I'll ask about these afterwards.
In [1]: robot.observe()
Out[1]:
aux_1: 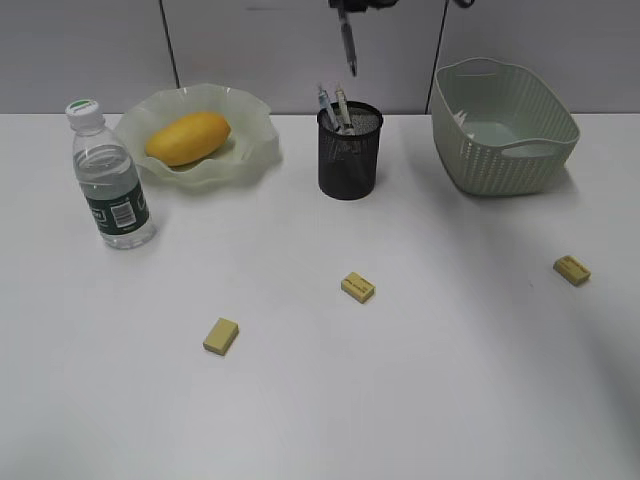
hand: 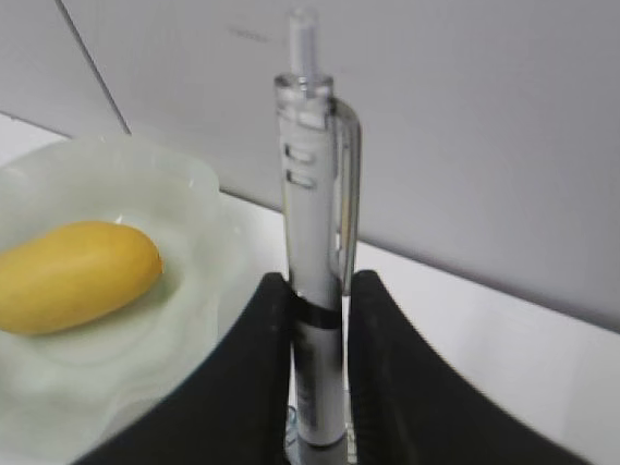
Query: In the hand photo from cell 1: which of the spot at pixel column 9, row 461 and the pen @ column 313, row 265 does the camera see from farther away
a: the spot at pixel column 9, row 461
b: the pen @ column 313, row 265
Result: a: the spot at pixel column 9, row 461
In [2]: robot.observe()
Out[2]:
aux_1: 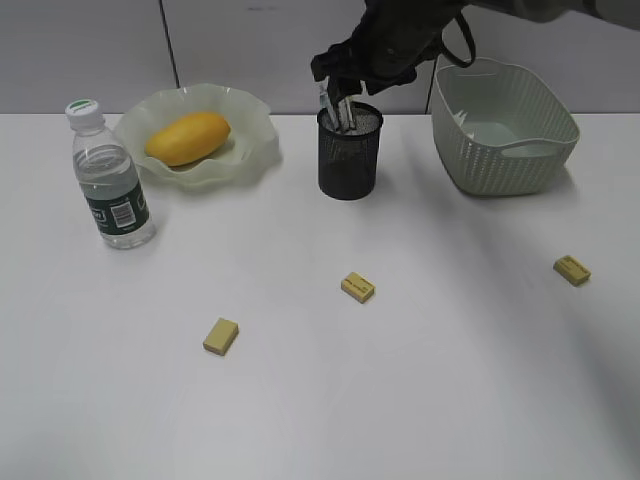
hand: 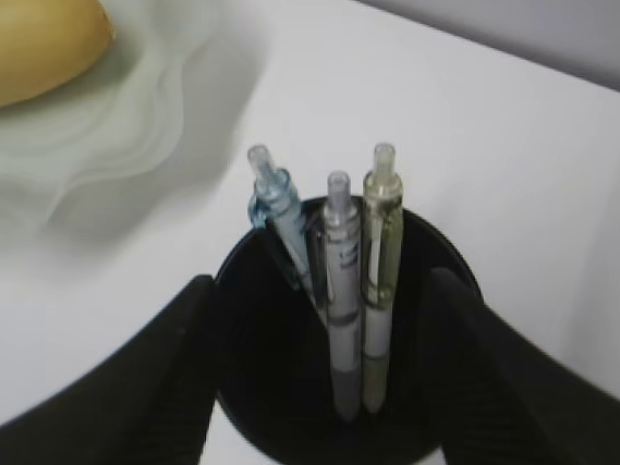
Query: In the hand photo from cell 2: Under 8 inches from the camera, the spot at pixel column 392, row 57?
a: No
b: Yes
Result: a: No
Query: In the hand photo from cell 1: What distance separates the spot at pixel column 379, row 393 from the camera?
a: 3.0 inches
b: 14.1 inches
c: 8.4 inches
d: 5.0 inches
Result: a: 3.0 inches
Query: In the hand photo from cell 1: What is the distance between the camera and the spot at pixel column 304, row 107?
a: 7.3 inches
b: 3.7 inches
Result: b: 3.7 inches
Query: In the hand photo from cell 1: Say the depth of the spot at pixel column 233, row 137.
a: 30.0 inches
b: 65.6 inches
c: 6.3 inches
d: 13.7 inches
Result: d: 13.7 inches
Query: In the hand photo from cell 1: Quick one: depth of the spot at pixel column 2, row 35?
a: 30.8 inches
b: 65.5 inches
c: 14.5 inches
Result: c: 14.5 inches
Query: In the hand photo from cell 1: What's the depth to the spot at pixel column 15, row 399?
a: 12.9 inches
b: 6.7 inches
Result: a: 12.9 inches
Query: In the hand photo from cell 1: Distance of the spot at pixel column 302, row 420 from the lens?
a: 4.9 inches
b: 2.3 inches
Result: a: 4.9 inches
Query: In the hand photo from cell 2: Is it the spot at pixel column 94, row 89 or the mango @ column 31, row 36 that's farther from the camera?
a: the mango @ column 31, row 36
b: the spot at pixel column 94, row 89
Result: b: the spot at pixel column 94, row 89
